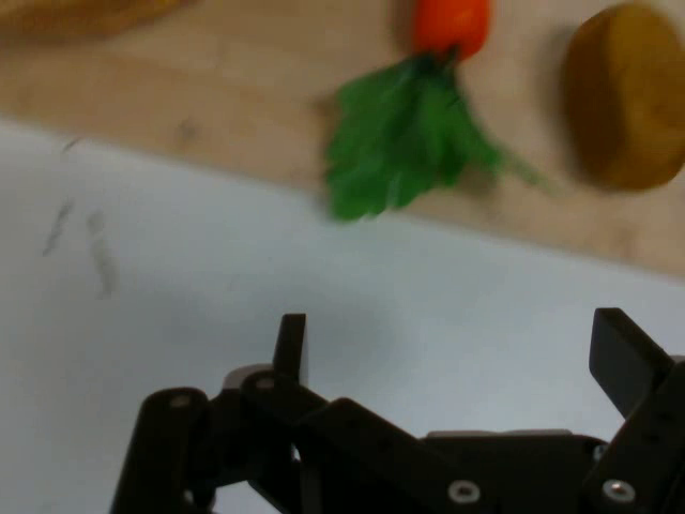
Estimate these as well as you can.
> What is the true 3D distance from the point at column 194, row 333 to the point at column 396, row 388?
1. 198 mm
2. 103 mm
2. 103 mm
> So how far away from us is the point at column 526, row 490 in this picture?
1. 54 mm
2. 104 mm
2. 104 mm
> Estimate depth: the point at column 194, row 333.
1. 317 mm
2. 1135 mm
3. 600 mm
1. 317 mm
> please estimate depth for the point at column 493, row 220
1. 1117 mm
2. 189 mm
3. 618 mm
4. 341 mm
4. 341 mm
